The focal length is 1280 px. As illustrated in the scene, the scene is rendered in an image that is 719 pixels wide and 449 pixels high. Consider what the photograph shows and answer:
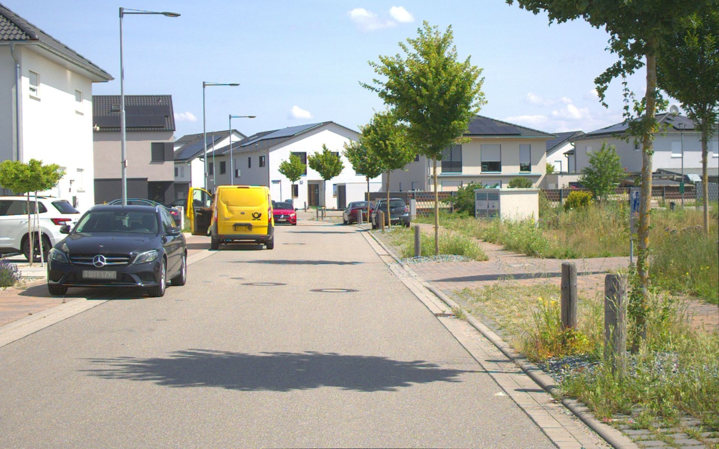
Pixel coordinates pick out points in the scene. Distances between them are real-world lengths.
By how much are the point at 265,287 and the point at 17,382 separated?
12.0 meters

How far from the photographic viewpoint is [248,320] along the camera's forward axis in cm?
1638

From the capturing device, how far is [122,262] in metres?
20.0

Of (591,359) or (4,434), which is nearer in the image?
(4,434)

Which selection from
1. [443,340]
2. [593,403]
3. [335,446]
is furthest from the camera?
[443,340]

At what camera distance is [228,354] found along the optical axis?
12.8m

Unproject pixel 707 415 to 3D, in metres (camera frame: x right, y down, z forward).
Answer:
(2.37, 1.32, 8.68)

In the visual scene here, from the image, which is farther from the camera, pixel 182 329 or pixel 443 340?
pixel 182 329

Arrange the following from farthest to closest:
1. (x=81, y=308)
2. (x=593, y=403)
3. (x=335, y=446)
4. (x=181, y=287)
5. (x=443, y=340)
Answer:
(x=181, y=287)
(x=81, y=308)
(x=443, y=340)
(x=593, y=403)
(x=335, y=446)

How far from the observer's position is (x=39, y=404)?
9.52 meters

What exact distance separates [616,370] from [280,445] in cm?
292

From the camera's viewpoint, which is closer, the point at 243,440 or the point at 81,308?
the point at 243,440

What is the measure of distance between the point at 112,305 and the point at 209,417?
9.90 m

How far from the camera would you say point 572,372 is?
11.0 meters

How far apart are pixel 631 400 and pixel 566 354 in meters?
2.90

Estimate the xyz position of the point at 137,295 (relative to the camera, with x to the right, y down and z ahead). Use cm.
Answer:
(-348, 120, 2036)

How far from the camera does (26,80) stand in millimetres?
35805

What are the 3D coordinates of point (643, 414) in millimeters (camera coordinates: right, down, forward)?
(1967, 1329, 8821)

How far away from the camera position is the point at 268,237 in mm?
39614

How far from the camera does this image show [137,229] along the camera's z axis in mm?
23075

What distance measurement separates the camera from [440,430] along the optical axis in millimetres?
8520

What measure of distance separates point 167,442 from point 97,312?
31.6ft

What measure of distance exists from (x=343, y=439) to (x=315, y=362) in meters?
3.93
